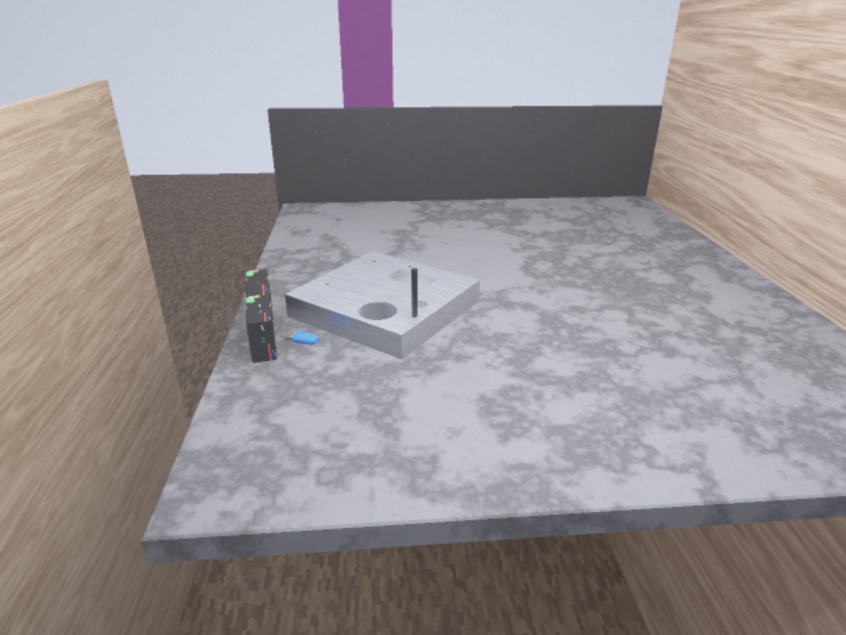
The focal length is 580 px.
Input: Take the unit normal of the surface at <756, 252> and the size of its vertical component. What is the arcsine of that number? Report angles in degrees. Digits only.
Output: 0
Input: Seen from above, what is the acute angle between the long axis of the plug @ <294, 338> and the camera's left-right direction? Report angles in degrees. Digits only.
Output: 16
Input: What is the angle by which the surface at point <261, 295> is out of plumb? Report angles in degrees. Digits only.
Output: 90
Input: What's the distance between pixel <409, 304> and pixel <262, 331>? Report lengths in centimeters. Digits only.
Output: 18.7
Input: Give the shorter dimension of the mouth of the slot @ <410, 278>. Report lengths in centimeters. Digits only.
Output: 3.4
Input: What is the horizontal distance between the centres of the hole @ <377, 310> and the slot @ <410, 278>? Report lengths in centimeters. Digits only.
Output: 10.6
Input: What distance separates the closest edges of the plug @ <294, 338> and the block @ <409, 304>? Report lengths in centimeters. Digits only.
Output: 2.3
